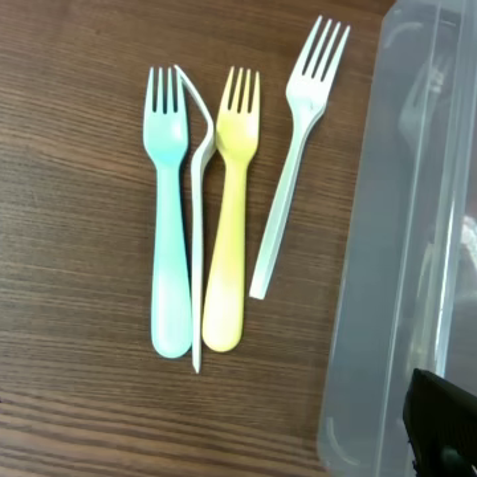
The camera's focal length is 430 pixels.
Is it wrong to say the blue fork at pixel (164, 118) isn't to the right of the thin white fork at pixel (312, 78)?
No
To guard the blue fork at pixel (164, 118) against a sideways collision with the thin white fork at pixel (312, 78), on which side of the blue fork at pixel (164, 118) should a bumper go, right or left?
Right
